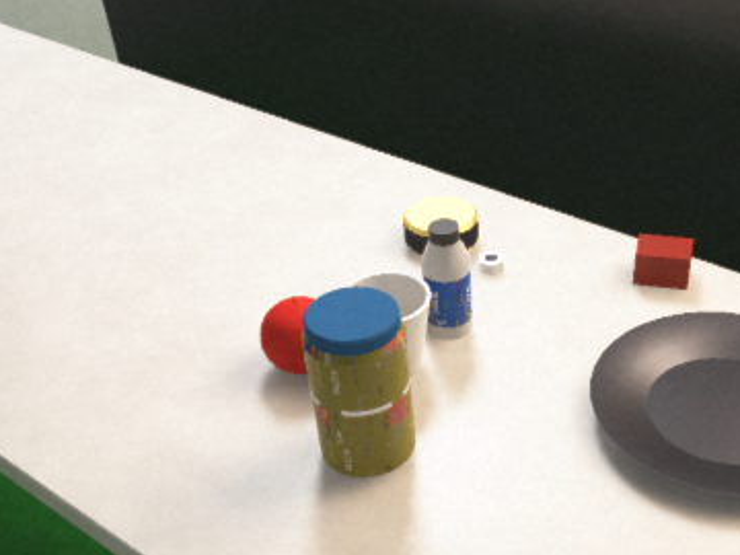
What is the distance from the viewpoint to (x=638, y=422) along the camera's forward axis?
0.849 meters

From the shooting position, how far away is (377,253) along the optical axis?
44.45 inches

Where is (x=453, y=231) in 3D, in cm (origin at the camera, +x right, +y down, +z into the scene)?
(7.9, -4.3, 93.1)

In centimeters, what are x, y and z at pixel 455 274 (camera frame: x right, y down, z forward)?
(8.2, -0.3, 94.3)

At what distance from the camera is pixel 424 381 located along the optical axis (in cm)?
93.7

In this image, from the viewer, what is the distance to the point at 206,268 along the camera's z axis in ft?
3.724

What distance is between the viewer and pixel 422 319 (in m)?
0.907

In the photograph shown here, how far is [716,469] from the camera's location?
793mm

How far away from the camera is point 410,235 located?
111.2 cm

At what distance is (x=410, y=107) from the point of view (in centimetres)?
174.0
